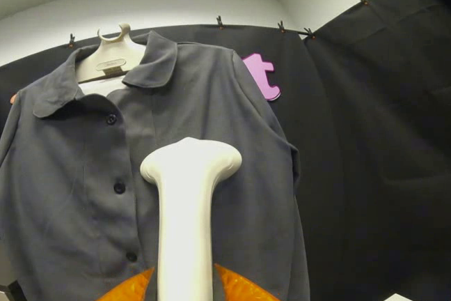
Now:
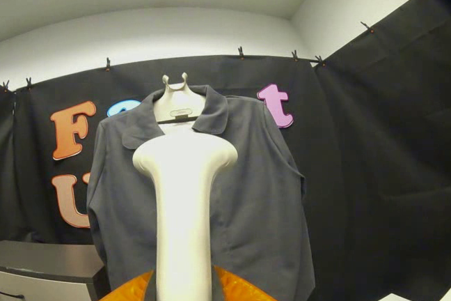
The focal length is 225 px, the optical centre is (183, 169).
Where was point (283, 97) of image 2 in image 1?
[268, 67]
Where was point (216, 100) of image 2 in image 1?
[161, 45]
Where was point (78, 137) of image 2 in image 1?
hidden
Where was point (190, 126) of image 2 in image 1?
[120, 80]
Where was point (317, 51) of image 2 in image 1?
[305, 24]
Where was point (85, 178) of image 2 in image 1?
hidden
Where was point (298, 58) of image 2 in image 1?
[285, 30]
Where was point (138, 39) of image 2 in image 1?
[109, 16]
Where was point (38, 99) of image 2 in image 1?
[1, 84]
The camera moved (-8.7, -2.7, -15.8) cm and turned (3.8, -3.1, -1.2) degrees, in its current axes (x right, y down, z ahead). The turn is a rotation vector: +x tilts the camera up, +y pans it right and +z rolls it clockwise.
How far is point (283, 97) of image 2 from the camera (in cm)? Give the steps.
Match in image 1: (268, 67)
Lens distortion: too large to triangulate
Depth by eye ≈ 106.9 cm
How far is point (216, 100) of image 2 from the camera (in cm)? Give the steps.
Match in image 1: (161, 45)
Lens distortion: too large to triangulate
Depth by eye ≈ 47.0 cm
